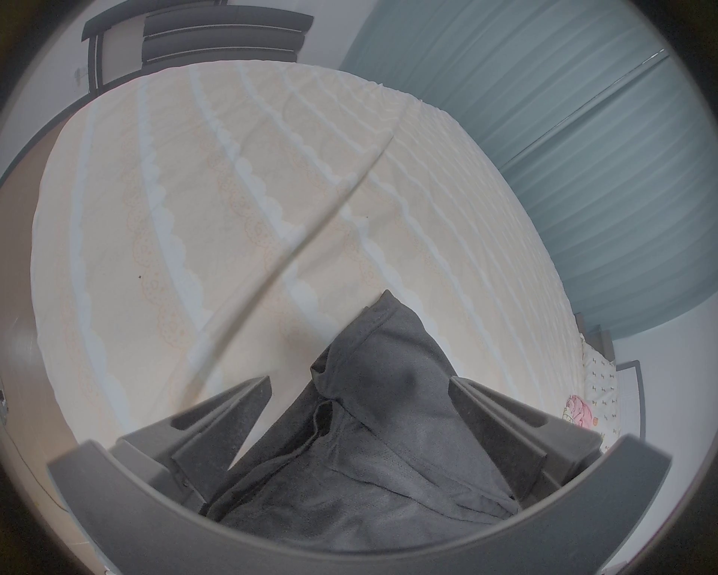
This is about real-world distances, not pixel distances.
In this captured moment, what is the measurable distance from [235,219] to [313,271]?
70mm

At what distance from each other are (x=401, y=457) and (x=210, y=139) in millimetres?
326

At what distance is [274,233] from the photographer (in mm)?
135

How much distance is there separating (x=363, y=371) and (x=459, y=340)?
0.13m

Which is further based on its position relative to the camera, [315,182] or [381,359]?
[315,182]

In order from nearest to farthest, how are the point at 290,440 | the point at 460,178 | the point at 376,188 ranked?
the point at 290,440
the point at 376,188
the point at 460,178

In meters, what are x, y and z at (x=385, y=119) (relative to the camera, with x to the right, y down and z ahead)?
(0.057, -0.341, 0.313)

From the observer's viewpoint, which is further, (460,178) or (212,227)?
(460,178)

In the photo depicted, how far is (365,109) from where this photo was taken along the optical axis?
0.30 meters

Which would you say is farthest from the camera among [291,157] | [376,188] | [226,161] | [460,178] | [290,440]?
[460,178]

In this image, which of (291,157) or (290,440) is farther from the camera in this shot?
(291,157)

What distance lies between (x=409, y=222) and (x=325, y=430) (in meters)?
0.21

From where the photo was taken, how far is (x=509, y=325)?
264 mm

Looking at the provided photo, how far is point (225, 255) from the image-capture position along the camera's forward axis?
11.3 centimetres

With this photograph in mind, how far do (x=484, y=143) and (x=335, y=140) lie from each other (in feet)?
4.56

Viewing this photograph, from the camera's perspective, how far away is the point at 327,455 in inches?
3.86

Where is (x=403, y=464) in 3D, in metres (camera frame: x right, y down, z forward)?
(0.035, 0.135, 0.114)

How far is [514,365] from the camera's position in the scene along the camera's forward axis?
24.1 centimetres

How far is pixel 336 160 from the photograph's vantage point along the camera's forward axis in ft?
0.65

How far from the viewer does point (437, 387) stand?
0.14 metres

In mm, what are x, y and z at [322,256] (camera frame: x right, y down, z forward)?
(-27, -24, 149)

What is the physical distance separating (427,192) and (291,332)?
269 mm

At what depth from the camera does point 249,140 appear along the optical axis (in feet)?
0.50
